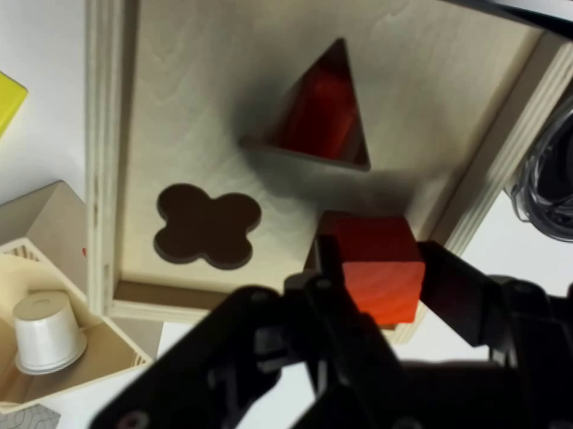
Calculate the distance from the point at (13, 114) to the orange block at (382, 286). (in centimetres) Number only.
24

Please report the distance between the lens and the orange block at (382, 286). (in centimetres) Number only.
15

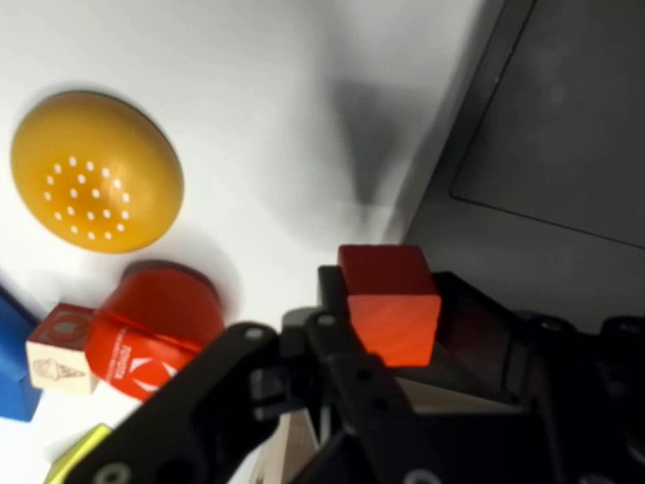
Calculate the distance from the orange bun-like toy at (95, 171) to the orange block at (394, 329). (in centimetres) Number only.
12

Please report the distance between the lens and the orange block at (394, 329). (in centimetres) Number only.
16

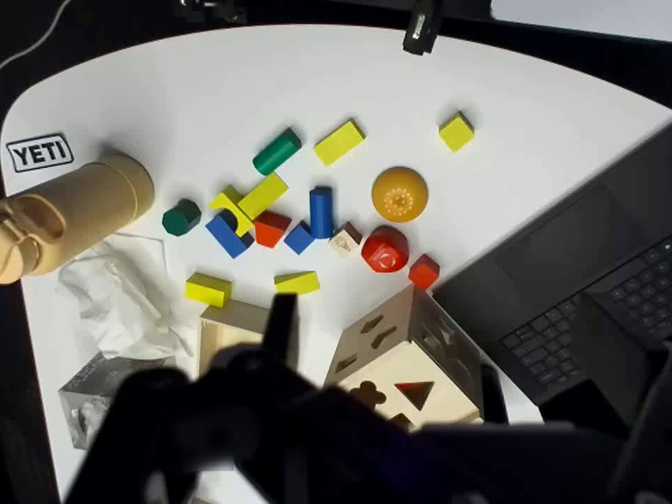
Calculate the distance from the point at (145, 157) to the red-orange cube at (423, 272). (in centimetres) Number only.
40

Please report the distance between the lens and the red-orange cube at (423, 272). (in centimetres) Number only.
64

